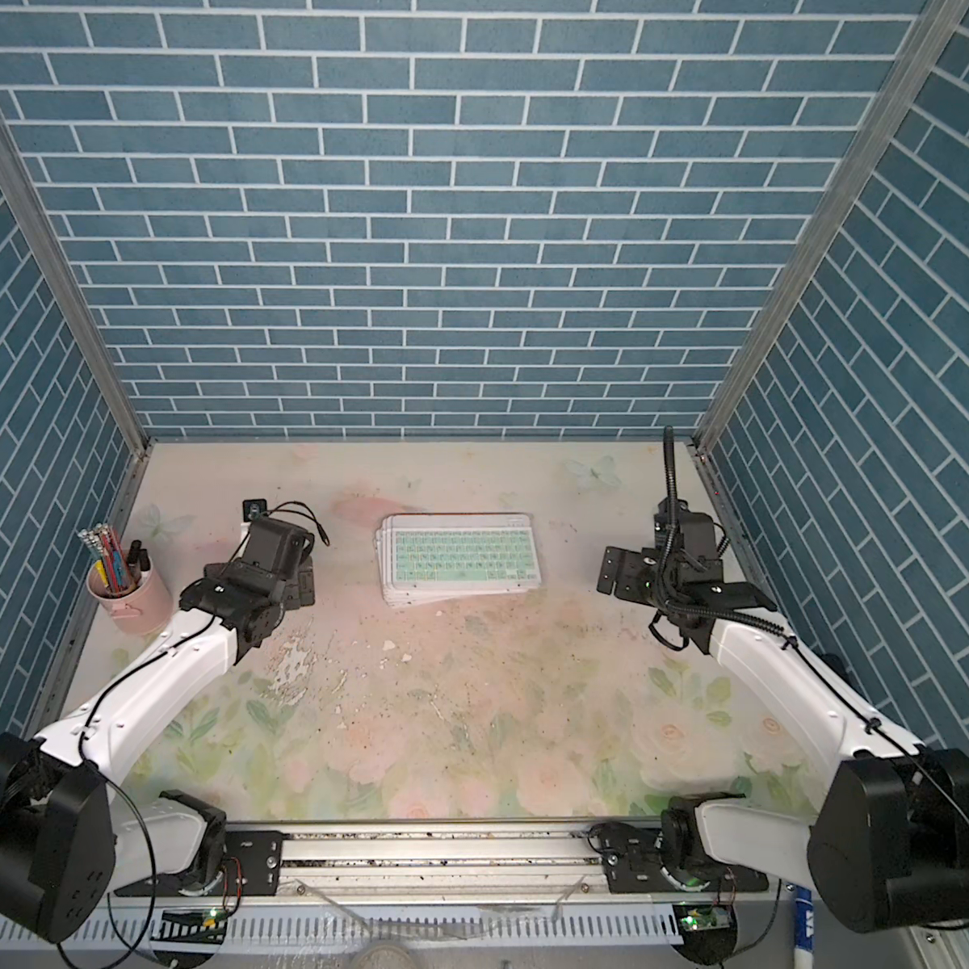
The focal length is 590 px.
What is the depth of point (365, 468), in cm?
120.2
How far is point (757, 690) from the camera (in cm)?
54.9
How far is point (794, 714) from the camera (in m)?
0.503
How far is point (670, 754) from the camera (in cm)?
84.6
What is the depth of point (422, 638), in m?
0.957
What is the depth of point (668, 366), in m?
1.130
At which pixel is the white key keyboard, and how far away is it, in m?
(395, 598), 0.986 m
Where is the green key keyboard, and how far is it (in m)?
(428, 552), 1.023 m
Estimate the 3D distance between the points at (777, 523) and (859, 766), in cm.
73.0
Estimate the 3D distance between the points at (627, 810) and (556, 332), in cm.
76.9
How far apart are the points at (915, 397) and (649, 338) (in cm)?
41.6
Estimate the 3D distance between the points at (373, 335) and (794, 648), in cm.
78.6
